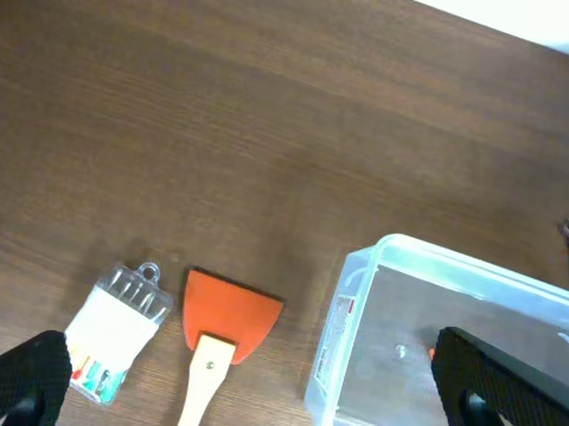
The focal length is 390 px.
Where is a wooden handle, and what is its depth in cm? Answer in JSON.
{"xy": [212, 356], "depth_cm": 35.4}
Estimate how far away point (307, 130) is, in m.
0.416
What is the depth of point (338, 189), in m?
0.410
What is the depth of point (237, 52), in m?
0.420
